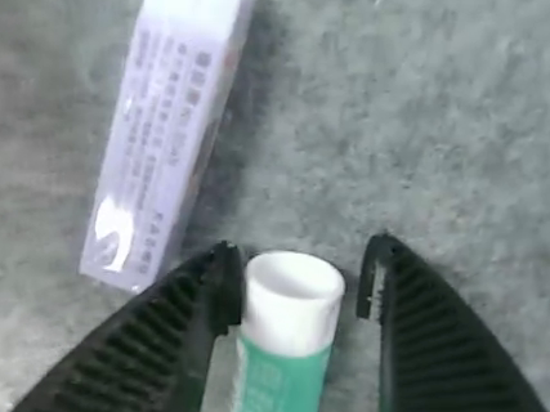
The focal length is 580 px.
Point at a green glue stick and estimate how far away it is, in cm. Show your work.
Position in the image: (269, 399)
Edge pixels: (236, 373), (323, 385)
Apparent size = √((323 - 236)² + (385 - 373)²) = 88 px
Physical size ≈ 1.7 cm
Depth = focal length × physical size / apparent size = 580 × 1.7 / 88 = 11.2 cm
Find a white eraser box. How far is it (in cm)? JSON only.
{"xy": [166, 120], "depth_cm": 9.4}
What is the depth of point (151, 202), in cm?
10.0
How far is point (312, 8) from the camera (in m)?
0.10
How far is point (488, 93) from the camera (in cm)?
10.3
